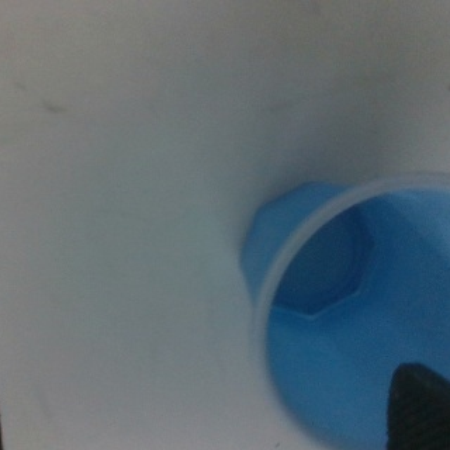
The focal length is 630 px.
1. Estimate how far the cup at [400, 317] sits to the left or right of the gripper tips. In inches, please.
2.7 inches right.
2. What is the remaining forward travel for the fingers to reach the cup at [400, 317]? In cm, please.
Estimated 8.5 centimetres.
